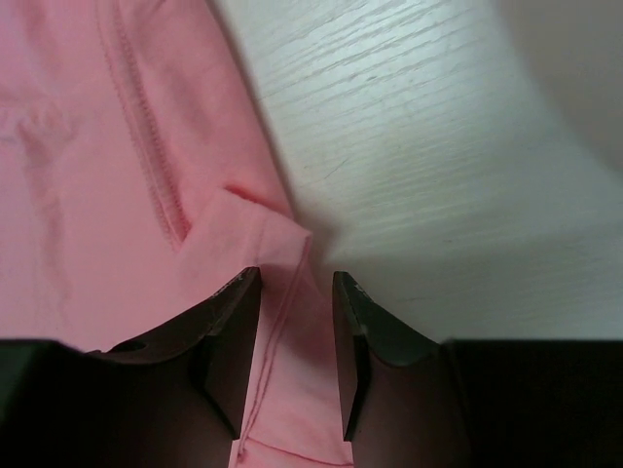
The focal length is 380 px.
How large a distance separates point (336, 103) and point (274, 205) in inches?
1.83

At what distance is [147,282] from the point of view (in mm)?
212

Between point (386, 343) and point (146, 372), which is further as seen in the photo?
point (386, 343)

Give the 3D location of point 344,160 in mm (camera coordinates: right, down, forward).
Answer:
(13, -31, 149)

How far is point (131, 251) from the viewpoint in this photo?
209 mm

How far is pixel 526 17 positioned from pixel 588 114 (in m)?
0.035

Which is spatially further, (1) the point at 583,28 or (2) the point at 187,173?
(2) the point at 187,173

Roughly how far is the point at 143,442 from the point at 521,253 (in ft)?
0.423

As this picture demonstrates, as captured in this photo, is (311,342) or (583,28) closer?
(583,28)

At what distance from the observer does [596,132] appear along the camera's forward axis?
115 mm

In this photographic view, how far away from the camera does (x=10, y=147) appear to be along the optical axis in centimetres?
21.7

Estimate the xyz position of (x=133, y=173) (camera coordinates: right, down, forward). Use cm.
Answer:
(-8.9, -3.3, 18.9)

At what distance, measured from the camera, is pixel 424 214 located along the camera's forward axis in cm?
14.3

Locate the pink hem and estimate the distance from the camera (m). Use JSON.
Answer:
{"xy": [282, 322], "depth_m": 0.168}

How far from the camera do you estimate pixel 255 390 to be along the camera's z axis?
0.194 meters

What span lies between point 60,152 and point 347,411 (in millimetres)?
199

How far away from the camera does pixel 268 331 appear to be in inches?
6.71

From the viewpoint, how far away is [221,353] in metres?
0.090
